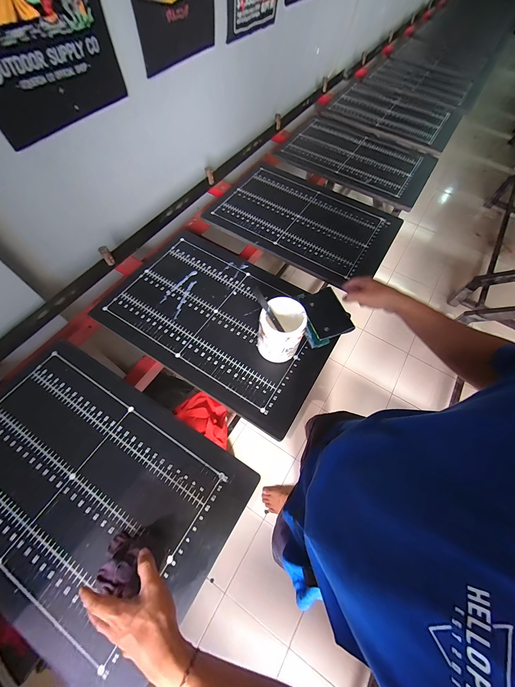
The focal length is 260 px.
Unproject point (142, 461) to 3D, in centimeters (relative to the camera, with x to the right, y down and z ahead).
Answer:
(-23.9, 24.5, 55.2)

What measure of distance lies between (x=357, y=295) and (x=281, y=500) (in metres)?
1.116

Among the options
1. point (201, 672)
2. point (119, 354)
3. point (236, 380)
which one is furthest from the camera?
point (119, 354)

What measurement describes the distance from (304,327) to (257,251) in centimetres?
44.2

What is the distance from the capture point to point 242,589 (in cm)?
115.8

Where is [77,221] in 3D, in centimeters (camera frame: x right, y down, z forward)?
(-52.0, -35.1, 76.3)

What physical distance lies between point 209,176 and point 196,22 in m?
0.372

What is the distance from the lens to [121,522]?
50.2 cm

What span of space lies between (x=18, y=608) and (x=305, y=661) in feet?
3.827

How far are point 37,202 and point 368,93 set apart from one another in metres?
1.717

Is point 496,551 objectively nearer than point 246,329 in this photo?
Yes

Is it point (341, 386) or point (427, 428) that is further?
point (341, 386)

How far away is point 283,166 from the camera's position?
3.574ft

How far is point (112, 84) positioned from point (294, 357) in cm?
81.9

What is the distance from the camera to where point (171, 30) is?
2.315 feet

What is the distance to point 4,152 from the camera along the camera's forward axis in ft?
2.065

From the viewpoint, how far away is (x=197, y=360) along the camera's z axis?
2.171 feet

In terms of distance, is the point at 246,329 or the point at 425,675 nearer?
the point at 425,675

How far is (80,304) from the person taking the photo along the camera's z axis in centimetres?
93.3

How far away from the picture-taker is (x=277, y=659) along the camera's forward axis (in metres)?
1.044

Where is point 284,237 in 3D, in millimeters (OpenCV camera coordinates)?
(90, -358, 890)

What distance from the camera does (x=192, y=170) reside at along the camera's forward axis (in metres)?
1.001

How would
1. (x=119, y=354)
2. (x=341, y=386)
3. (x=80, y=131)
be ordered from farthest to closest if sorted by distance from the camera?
(x=341, y=386)
(x=119, y=354)
(x=80, y=131)
